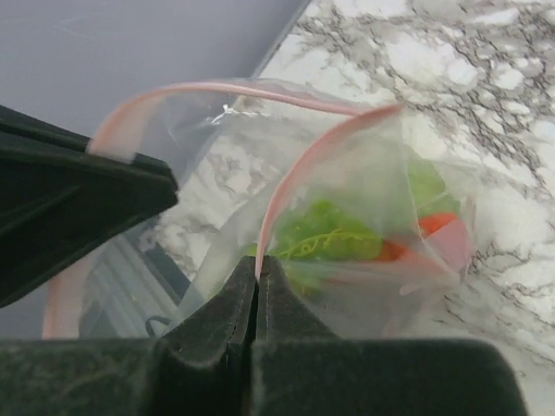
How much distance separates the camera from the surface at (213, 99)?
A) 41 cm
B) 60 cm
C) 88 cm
B) 60 cm

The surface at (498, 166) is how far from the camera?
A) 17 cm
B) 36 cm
B) 36 cm

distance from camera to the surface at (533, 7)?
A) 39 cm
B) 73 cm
A) 39 cm

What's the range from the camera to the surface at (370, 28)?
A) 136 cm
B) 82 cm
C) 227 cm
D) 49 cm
D) 49 cm

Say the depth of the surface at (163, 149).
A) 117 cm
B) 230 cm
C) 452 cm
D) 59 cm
D) 59 cm

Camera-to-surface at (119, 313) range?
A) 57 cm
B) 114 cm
A) 57 cm

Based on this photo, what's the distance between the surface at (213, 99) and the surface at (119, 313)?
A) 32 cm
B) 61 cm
A) 32 cm

